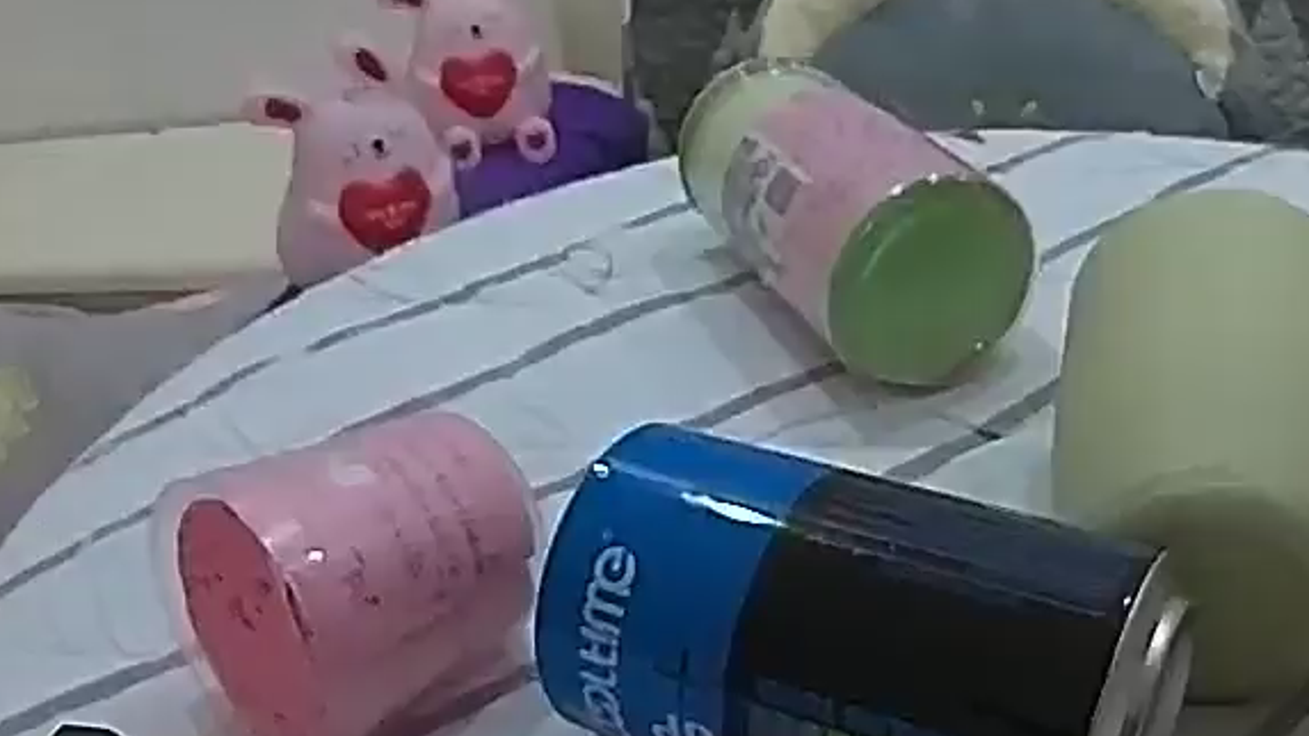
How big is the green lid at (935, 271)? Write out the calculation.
Actual span: about 6.2 cm
Endpoints: (881, 380), (982, 178)
Span in the image = sqrt((982 - 881)^2 + (380 - 178)^2) = 226 px
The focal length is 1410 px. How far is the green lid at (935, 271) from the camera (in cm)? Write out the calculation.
Depth = focal length * actual span / span in the image = 1410 * 6.2 / 226 = 38.7 cm
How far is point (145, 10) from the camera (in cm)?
147.1
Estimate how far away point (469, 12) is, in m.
0.991
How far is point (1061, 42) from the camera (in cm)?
97.4
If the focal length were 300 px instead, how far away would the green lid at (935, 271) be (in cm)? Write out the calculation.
Depth = focal length * actual span / span in the image = 300 * 6.2 / 226 = 8.2 cm
